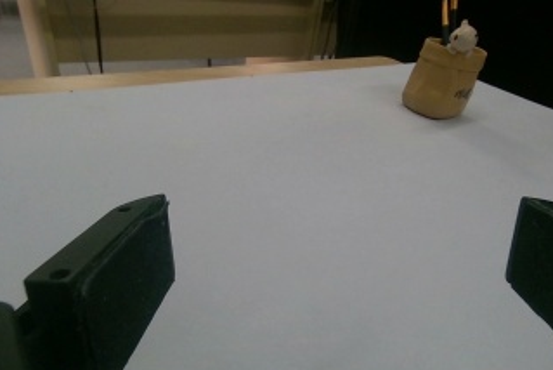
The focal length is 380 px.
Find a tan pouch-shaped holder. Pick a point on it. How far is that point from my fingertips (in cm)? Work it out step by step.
Where the fingertips would meet: pixel (334, 215), depth ~ 11.2 cm
Tan pouch-shaped holder: pixel (437, 91), depth ~ 42.9 cm
Forward = object depth - fingertip depth = 42.9 - 11.2 = 31.7 cm
Right of the fingertips ~ 14.6 cm
Down from the fingertips ~ -13.6 cm
Straight-line distance = sqrt(forward**2 + right**2 + down**2) = sqrt(31.7**2 + 14.6**2 + (-13.6)**2) = 37.5 cm
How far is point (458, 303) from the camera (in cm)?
21.1
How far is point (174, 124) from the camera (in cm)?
32.7
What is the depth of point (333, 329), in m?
0.182
